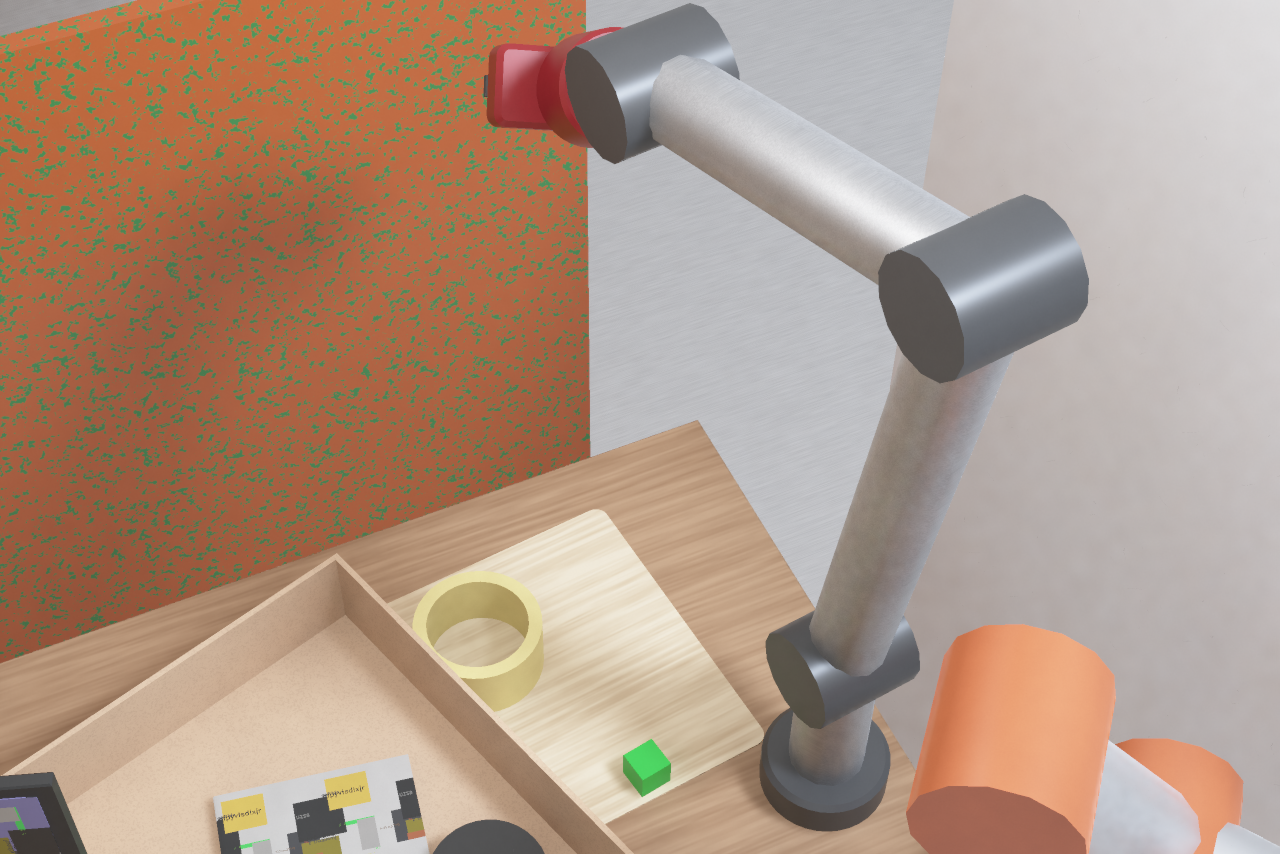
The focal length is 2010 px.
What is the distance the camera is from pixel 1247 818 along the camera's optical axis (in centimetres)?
145.0

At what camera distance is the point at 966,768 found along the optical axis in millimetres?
1001

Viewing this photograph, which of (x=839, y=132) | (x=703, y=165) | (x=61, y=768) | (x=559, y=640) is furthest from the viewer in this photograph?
(x=839, y=132)

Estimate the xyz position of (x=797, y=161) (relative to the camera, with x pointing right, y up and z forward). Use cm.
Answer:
(8.3, 13.9, 105.5)

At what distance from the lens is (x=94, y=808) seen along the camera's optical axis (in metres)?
1.440

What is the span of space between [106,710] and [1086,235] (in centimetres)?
75.9

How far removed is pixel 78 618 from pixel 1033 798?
1189 mm

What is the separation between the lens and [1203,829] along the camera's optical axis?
120.1 cm

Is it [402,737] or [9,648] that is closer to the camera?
[402,737]

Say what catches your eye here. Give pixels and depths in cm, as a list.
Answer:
- cube [646, 767]: 144.0 cm

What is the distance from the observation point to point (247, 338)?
174.9 centimetres

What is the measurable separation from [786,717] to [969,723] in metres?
0.447

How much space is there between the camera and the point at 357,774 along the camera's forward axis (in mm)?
1449

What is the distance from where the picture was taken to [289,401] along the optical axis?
1.831 metres

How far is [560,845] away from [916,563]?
1.274ft

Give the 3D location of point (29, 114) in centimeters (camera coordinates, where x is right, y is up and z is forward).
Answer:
(-45.0, 23.0, 148.3)

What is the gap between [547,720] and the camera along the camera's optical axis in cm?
149.3

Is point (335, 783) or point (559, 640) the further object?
point (559, 640)
